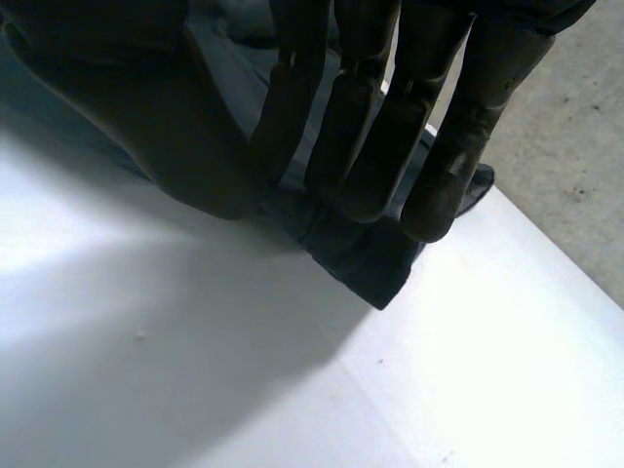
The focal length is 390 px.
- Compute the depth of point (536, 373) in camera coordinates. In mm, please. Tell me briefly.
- The distance between the lens and point (536, 373) is 272 millimeters.
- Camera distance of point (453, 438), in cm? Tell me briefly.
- Seen from the camera, point (453, 438) lies at a depth of 18.5 centimeters.
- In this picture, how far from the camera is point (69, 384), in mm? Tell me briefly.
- Along the camera's viewing axis, point (69, 384) is 119 millimeters out.
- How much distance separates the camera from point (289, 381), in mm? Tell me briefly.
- Point (289, 381) lies at roughly 158 millimeters from the camera.
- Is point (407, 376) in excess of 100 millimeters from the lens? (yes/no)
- yes
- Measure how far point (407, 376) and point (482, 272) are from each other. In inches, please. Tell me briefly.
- The estimated distance from point (482, 272) to point (407, 376) is 7.3 inches.
